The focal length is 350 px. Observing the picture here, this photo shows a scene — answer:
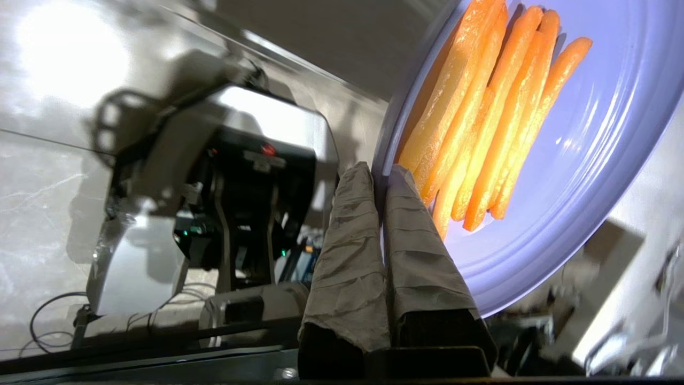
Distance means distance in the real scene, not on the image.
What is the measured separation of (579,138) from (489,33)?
0.12 meters

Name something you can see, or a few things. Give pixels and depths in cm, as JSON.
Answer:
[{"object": "fries", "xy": [481, 123], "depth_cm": 15.0}, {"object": "plate", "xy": [587, 134], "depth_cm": 19.9}]

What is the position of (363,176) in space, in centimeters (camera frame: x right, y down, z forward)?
(0.7, -0.7, 12.0)

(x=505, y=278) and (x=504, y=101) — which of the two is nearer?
(x=504, y=101)

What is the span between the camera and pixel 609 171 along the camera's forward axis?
203mm

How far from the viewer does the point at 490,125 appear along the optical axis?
0.15m

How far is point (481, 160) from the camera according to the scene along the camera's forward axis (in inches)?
6.19

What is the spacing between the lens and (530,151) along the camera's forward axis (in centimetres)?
19.1

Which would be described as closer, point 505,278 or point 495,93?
point 495,93

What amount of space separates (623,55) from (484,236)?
11.4 cm

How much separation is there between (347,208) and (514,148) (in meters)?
0.10

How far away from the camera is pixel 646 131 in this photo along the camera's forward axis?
190 millimetres

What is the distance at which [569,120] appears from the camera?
19.2 centimetres

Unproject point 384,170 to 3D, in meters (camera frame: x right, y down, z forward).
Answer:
(0.014, -0.009, 0.116)

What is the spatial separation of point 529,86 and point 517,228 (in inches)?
3.69

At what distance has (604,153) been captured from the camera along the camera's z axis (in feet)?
0.66

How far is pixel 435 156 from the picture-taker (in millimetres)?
138
